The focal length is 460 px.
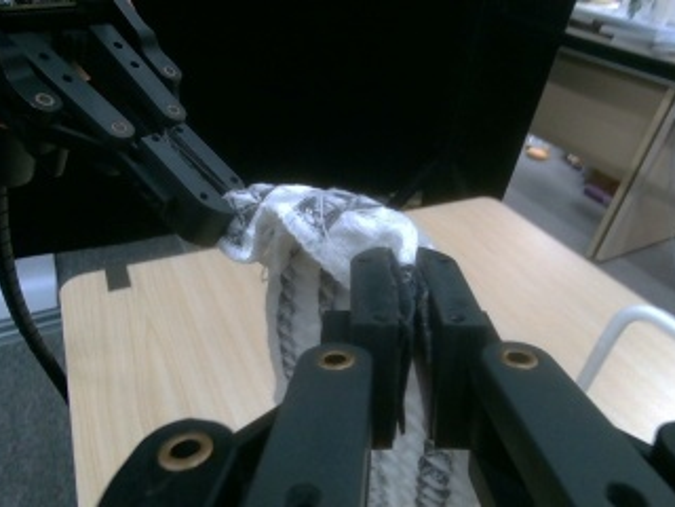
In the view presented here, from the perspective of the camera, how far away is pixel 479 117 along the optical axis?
57.65 inches

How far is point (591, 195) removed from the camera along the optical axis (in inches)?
84.84

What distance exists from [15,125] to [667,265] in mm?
2130

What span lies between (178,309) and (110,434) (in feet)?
0.44

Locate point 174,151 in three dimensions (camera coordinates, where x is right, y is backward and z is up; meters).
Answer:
(-0.060, -0.171, 0.038)

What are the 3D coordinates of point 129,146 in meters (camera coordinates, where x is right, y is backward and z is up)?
(-0.074, -0.166, 0.038)

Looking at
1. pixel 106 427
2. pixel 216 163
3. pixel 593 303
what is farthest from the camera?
pixel 593 303

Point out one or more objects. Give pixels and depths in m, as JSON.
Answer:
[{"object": "table", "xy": [171, 326], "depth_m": 0.431}, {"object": "cloth", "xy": [317, 227], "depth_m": 0.115}]

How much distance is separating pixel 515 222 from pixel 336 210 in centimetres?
59.8

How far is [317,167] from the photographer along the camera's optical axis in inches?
56.04

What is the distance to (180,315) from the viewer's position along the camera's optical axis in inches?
17.48

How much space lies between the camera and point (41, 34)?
0.17 metres

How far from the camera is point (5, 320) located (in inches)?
48.90

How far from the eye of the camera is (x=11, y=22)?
15.9 cm

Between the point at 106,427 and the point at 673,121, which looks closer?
the point at 106,427

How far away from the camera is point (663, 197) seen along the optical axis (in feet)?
4.88

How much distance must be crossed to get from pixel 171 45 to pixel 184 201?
1066 millimetres

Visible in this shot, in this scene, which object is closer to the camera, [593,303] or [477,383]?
[477,383]
